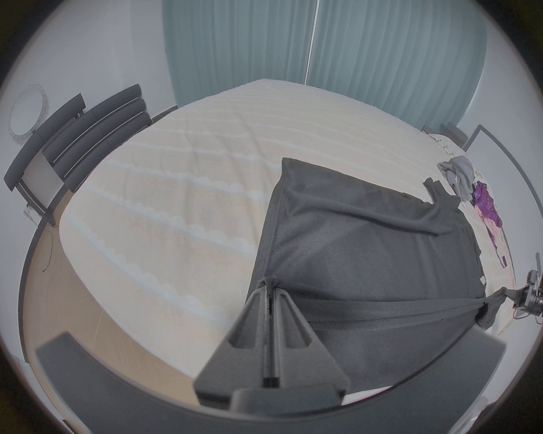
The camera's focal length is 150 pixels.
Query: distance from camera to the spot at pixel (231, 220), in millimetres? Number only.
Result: 177
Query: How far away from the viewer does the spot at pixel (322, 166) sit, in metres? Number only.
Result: 0.234
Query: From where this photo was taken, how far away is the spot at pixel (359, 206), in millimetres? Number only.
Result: 198
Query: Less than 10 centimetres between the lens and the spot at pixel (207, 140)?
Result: no
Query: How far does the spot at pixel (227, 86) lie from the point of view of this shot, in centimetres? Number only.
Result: 123.6
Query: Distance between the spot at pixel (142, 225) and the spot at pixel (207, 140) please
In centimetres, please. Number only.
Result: 21.6
